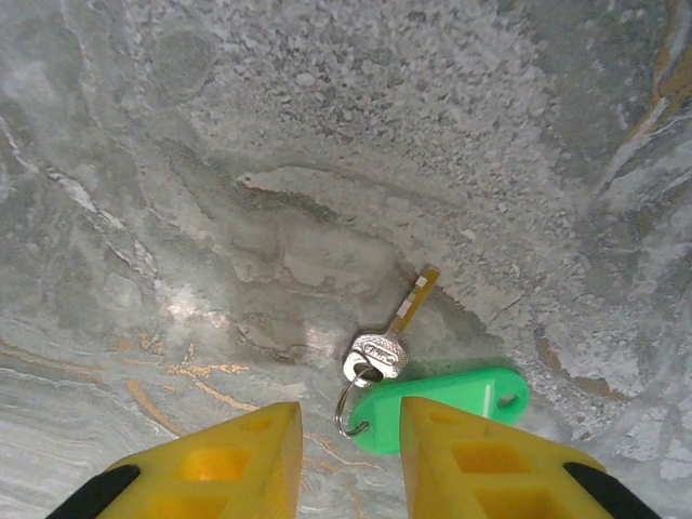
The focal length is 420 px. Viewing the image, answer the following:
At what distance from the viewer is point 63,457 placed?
114 mm

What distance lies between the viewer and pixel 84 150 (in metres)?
0.085

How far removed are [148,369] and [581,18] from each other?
12.3 cm

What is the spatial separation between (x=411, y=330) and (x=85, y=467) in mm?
98

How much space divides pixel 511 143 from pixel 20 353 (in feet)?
0.408

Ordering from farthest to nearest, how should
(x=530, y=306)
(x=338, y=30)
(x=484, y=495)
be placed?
(x=530, y=306), (x=338, y=30), (x=484, y=495)

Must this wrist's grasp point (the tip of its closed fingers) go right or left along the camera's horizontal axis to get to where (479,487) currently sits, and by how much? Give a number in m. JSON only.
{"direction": "right", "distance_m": 0.017}

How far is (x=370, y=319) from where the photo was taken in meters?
0.103

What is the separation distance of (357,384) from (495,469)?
4.4 centimetres

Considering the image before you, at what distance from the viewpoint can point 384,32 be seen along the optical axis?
3.14 inches

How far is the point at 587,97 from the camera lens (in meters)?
0.086

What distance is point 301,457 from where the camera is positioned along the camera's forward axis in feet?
0.305

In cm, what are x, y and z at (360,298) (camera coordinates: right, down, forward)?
(0.3, 0.9, 10.1)

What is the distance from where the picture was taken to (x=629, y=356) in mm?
112

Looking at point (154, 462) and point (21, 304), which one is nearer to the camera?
point (154, 462)

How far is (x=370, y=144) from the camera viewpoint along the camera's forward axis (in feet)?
0.287

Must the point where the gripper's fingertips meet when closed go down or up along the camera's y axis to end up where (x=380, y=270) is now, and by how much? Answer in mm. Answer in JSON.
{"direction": "up", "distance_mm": 33}

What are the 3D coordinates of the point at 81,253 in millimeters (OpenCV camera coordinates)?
(-59, -1, 93)

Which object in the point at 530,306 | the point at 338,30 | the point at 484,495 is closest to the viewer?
the point at 484,495

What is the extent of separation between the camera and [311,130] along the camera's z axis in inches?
3.38

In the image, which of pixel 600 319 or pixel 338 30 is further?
pixel 600 319

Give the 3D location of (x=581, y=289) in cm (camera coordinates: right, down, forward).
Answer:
(5.8, 0.7, 10.3)

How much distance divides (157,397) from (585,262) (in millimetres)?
112

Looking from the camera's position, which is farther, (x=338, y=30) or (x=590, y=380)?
(x=590, y=380)

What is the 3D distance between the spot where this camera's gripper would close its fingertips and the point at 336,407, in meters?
0.020

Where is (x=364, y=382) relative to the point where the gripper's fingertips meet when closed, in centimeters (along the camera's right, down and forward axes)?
(0.3, -0.4, 1.7)

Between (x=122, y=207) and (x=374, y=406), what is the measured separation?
0.076m
